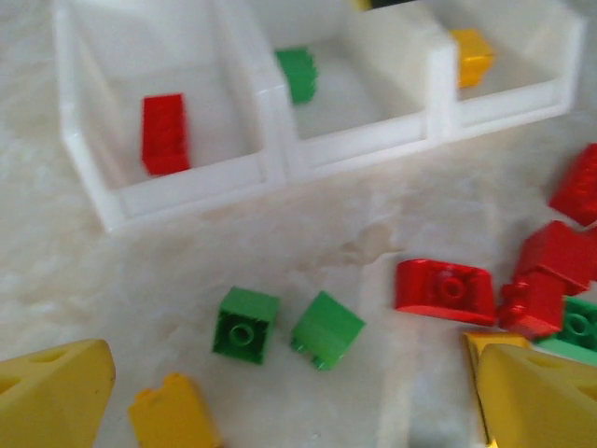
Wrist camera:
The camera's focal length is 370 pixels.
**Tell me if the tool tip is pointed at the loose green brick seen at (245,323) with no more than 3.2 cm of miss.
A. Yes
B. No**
B.

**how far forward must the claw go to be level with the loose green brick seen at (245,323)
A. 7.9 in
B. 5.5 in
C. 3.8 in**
C.

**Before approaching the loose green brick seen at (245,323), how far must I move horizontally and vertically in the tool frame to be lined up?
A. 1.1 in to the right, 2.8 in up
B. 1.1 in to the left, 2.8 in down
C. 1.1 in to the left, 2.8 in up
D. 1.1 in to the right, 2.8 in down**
B.

